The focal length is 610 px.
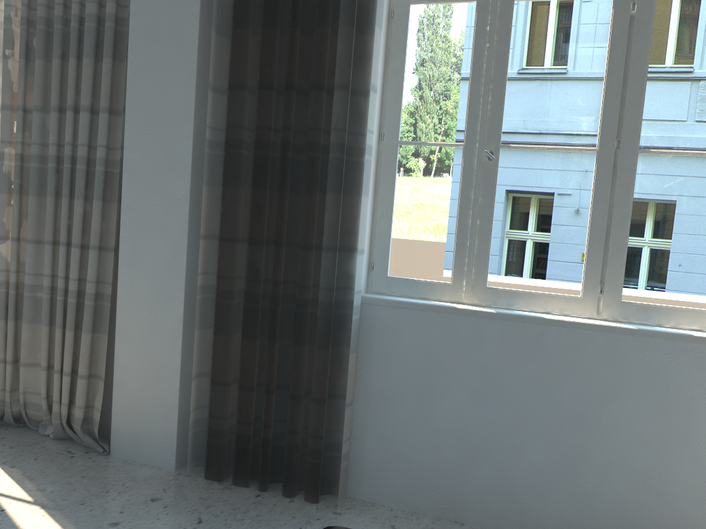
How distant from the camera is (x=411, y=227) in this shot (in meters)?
2.71

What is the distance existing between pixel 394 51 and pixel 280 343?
1.40m

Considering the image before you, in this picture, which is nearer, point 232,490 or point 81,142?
point 232,490

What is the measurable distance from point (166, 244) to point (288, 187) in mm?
667

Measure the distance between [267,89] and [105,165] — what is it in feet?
3.13

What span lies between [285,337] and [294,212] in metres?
0.57

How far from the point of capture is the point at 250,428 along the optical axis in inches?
108

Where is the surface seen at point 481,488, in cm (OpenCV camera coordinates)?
(54, 91, 257)

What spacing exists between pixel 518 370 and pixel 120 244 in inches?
75.5

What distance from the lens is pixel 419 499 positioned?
2661 mm

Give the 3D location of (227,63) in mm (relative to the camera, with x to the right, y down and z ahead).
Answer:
(-577, -958, 2805)

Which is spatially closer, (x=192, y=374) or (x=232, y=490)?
(x=232, y=490)

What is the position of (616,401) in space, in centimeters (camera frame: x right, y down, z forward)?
(103, 50, 239)

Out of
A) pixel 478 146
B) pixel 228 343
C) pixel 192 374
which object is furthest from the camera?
pixel 192 374

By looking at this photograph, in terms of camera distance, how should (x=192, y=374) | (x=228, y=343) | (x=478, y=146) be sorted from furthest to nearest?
(x=192, y=374), (x=228, y=343), (x=478, y=146)

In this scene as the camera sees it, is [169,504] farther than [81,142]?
No

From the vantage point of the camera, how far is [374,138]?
2.67 m

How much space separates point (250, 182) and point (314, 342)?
0.78 meters

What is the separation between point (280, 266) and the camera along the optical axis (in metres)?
2.67

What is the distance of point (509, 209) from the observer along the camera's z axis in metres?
2.57

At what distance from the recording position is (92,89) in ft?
9.73

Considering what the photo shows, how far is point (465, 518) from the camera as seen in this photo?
102 inches

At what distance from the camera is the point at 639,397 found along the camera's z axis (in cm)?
236
